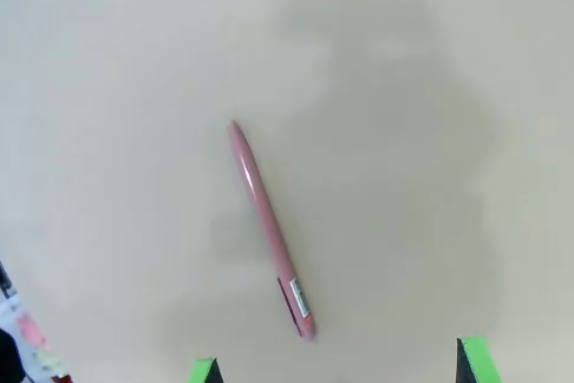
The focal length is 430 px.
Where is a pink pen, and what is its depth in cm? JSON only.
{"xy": [245, 160], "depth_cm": 23.4}
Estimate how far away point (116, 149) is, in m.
0.242
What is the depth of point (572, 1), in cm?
18.6
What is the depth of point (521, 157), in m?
0.222
